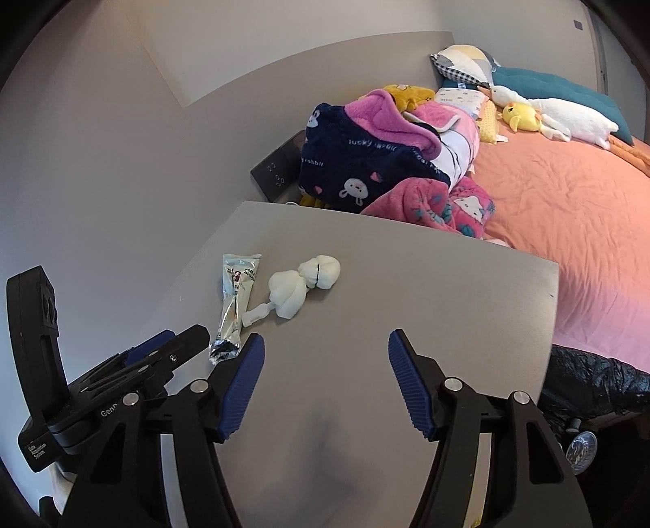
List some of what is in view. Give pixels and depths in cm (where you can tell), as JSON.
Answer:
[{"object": "wrapper", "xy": [235, 301], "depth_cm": 26.1}, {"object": "tissue", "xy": [304, 284], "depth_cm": 23.5}, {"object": "orange sheet", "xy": [569, 203]}, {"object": "black trash bag", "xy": [597, 390]}]

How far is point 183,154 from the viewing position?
1.068 feet

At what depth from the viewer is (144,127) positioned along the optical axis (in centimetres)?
25.4

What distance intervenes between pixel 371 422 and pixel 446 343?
0.271 feet

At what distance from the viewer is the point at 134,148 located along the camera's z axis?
0.841ft

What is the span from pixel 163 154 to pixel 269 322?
1.035 feet

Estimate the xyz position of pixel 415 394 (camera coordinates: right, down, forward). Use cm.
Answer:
(3.2, 4.3, 7.8)

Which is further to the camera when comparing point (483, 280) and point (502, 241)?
point (502, 241)

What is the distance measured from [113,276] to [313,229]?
32.6cm

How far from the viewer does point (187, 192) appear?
35.5cm

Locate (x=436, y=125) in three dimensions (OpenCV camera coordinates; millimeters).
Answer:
(274, -369, 497)

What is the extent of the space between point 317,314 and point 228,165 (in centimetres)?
33.4

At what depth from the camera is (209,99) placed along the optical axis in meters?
0.32

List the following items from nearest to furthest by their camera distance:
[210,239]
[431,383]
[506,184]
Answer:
[431,383]
[210,239]
[506,184]

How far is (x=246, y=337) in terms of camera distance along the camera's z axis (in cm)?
24.2

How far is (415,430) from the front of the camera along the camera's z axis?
0.14 metres

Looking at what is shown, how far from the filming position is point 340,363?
19.4 cm
